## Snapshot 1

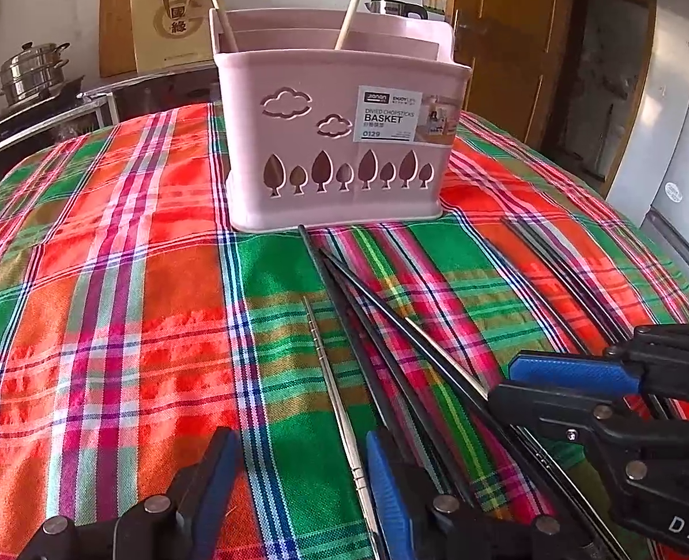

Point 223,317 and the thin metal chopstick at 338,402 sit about 7 centimeters from each other.
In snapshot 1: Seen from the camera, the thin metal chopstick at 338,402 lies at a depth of 13 centimeters.
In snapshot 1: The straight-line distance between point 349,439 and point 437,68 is 19 centimeters.
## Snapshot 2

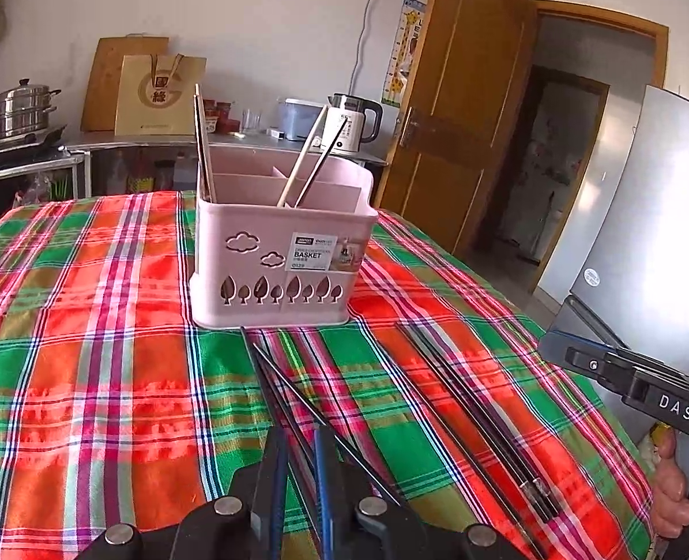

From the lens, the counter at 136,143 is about 93 centimeters away.
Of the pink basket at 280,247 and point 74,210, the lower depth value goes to the pink basket at 280,247.
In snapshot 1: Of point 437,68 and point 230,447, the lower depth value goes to point 230,447.
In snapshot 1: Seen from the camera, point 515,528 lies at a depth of 6 centimeters.
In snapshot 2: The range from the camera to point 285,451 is 10 centimeters.
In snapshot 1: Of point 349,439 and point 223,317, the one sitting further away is point 223,317.
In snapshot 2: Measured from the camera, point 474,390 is 30 centimeters away.
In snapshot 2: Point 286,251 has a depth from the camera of 28 centimeters.
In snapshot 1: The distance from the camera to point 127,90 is 85 centimeters.
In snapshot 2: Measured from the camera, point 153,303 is 28 centimeters away.
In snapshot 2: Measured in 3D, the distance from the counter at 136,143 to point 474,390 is 113 centimeters.
